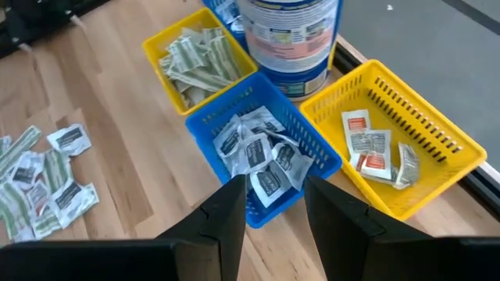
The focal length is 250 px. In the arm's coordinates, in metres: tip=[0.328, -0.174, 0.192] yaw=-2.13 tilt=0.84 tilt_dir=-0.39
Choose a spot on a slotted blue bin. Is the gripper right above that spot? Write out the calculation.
Slotted blue bin: at (254, 94)
Where the gripper would land: (296, 234)
Error right in the picture ≈ -0.042 m
Error up in the picture ≈ 0.169 m
Picture right, in the arm's axes = (cos(yaw), sin(yaw)) = (cos(-2.13), sin(-2.13)) = (-0.531, -0.848)
Picture up, in the arm's axes = (-sin(yaw), cos(yaw)) = (0.848, -0.531)
Move = error right × picture right + error up × picture up = -0.042 × (-0.531, -0.848) + 0.169 × (0.848, -0.531) = (0.166, -0.054) m
Target = tip + move = (0.328, -0.174) + (0.166, -0.054) = (0.494, -0.228) m
Length of the move = √(0.166² + (-0.054)²) = 0.175 m
Lined up (within 0.02 m)? 0.175 ≥ 0.02, so no
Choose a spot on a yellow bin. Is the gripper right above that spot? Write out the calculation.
Yellow bin: at (370, 89)
Where the gripper would land: (296, 234)
Error right in the picture ≈ 0.106 m
Error up in the picture ≈ 0.169 m
Picture right, in the arm's axes = (cos(yaw), sin(yaw)) = (cos(-2.13), sin(-2.13)) = (-0.531, -0.848)
Picture up, in the arm's axes = (-sin(yaw), cos(yaw)) = (0.848, -0.531)
Move = error right × picture right + error up × picture up = 0.106 × (-0.531, -0.848) + 0.169 × (0.848, -0.531) = (0.087, -0.180) m
Target = tip + move = (0.328, -0.174) + (0.087, -0.180) = (0.415, -0.354) m
Length of the move = √(0.087² + (-0.180)²) = 0.200 m
Lined up (within 0.02 m)? 0.200 ≥ 0.02, so no
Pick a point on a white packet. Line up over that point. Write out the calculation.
White packet: at (68, 140)
Where the gripper would land: (296, 234)
Error right in the picture ≈ -0.335 m
Error up in the picture ≈ 0.135 m
Picture right, in the arm's axes = (cos(yaw), sin(yaw)) = (cos(-2.13), sin(-2.13)) = (-0.531, -0.848)
Picture up, in the arm's axes = (-sin(yaw), cos(yaw)) = (0.848, -0.531)
Move = error right × picture right + error up × picture up = -0.335 × (-0.531, -0.848) + 0.135 × (0.848, -0.531) = (0.292, 0.212) m
Target = tip + move = (0.328, -0.174) + (0.292, 0.212) = (0.620, 0.038) m
Length of the move = √(0.292² + 0.212²) = 0.361 m
Lined up already (within 0.02 m)? 0.361 ≥ 0.02, so no
